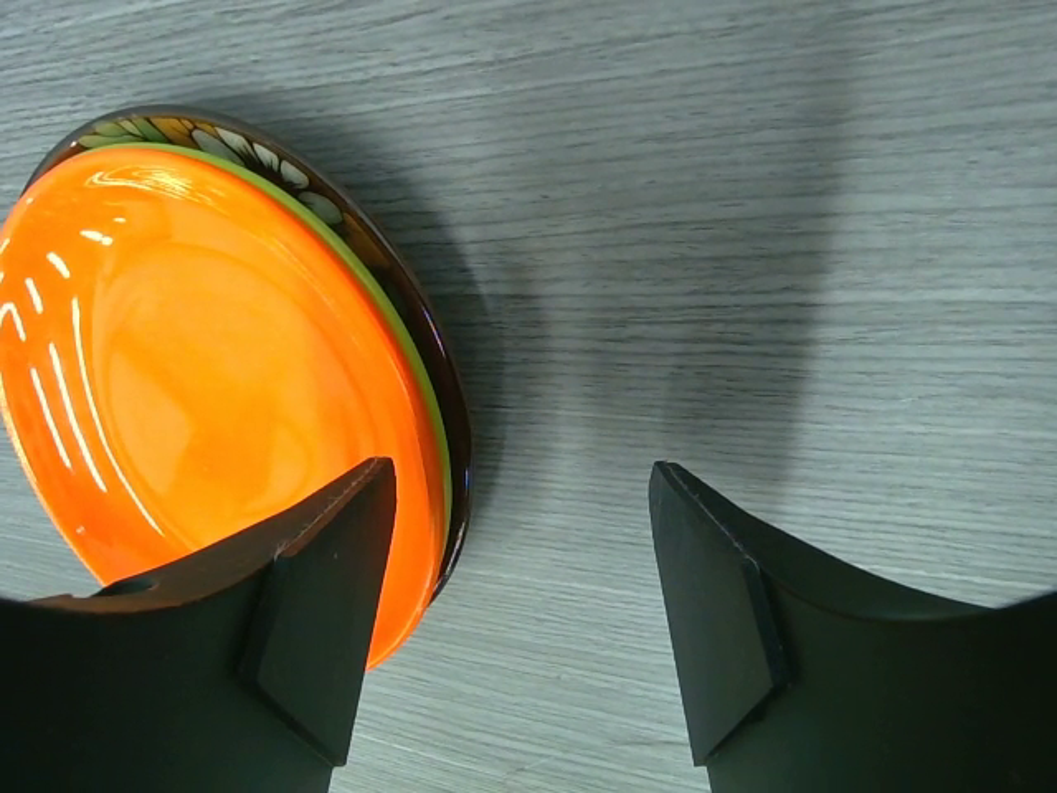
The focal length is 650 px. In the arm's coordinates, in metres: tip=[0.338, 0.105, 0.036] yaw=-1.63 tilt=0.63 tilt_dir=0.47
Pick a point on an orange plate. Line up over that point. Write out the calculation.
Orange plate: pixel (200, 364)
Spot straight below the gripper: (548, 440)
Offset right in the picture ≈ -0.096 m
Offset up in the picture ≈ 0.015 m
Picture right, in the arm's axes = (cos(yaw), sin(yaw)) = (cos(-1.63), sin(-1.63)) = (-0.059, -0.998)
Picture up, in the arm's axes = (-sin(yaw), cos(yaw)) = (0.998, -0.059)
Move = offset right × picture right + offset up × picture up = -0.096 × (-0.059, -0.998) + 0.015 × (0.998, -0.059) = (0.021, 0.095) m
Goal = tip + move = (0.338, 0.105) + (0.021, 0.095) = (0.359, 0.200) m
Distance to move = √(0.021² + 0.095²) = 0.097 m
Already lined up (within 0.02 m)? 0.097 ≥ 0.02, so no
